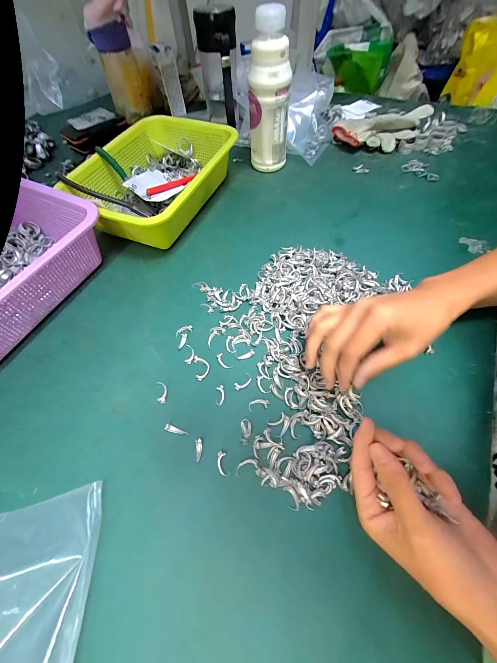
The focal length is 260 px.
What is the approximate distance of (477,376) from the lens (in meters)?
0.277

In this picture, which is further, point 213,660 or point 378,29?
point 378,29

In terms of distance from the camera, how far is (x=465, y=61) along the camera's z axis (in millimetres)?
1018

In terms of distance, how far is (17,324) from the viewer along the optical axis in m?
0.328

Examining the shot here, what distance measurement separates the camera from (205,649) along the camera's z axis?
194 millimetres

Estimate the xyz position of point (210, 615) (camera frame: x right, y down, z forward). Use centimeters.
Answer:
(-3.0, 22.4, 20.3)

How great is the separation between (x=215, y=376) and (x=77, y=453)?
157 mm

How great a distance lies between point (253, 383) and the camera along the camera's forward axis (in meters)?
0.284

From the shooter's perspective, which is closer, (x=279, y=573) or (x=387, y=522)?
(x=387, y=522)

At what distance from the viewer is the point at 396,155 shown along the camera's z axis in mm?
501

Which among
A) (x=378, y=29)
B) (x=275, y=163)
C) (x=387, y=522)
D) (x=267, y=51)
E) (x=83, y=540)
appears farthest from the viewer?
(x=378, y=29)

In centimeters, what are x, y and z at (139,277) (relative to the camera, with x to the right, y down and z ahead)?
(-16.0, -8.0, 38.0)

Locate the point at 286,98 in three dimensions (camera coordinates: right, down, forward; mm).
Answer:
(61, -369, 409)

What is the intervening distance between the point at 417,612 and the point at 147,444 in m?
0.252

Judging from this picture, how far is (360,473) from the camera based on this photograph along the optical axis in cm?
19.9

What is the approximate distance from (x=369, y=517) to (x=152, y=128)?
0.612 meters

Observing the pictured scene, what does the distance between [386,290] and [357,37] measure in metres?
1.692

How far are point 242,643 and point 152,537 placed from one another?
10.2 cm

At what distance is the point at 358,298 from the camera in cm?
32.5

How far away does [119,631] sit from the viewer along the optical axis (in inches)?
7.72

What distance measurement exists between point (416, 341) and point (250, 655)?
0.275m

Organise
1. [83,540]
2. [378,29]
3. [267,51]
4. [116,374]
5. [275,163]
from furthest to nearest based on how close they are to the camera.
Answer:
[378,29] → [275,163] → [267,51] → [116,374] → [83,540]

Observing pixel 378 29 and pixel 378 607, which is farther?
pixel 378 29
